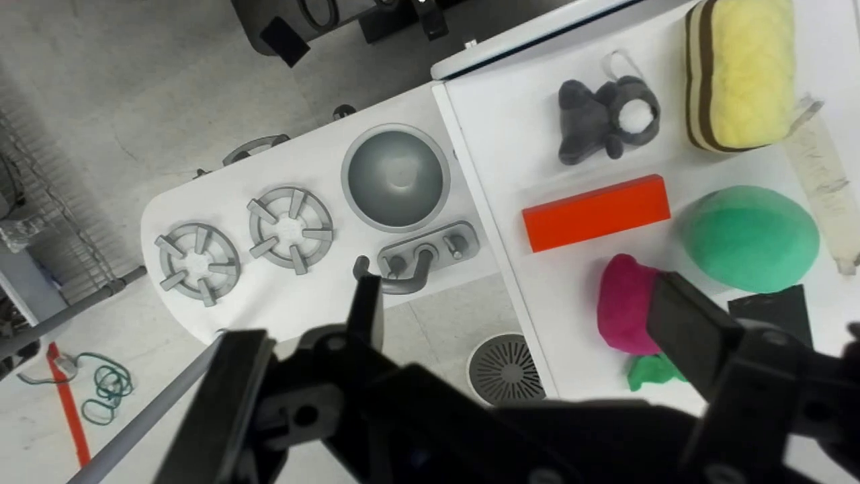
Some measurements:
- Where along the depth axis is the yellow striped plush, counting from the camera?
- 265 millimeters
- Which is further into the scene, the sink or the grey plush animal?
- The sink
- Determine the length of the red block.
- 91 millimeters
- Which one is deeper in the image, the green plush ball or the red block?
- The red block
